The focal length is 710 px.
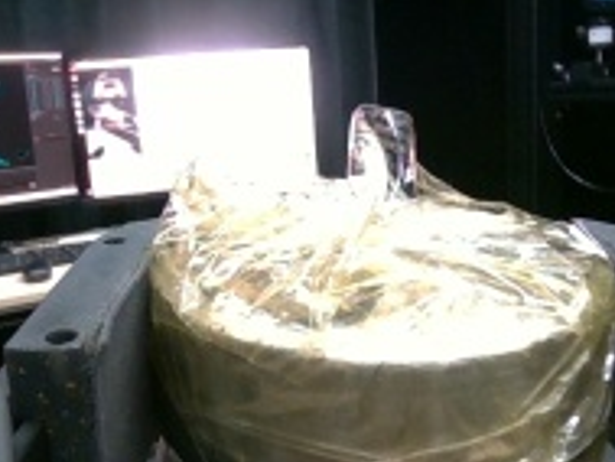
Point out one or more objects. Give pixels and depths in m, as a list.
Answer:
- jar (375, 362): 0.067 m

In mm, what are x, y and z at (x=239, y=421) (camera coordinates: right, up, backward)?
(-7, -20, -73)

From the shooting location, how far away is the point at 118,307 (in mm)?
78

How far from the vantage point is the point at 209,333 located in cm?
7.4

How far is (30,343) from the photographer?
0.231 ft

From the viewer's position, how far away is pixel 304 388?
69 millimetres

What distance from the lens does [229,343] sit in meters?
0.07

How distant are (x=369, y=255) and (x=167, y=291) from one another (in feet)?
0.08

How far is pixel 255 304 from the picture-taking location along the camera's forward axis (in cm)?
7.7

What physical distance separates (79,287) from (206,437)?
0.02 metres

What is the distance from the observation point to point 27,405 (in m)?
0.07

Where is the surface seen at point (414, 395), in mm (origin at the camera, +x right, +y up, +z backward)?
(10, -16, -68)

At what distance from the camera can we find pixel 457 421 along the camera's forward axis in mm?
69
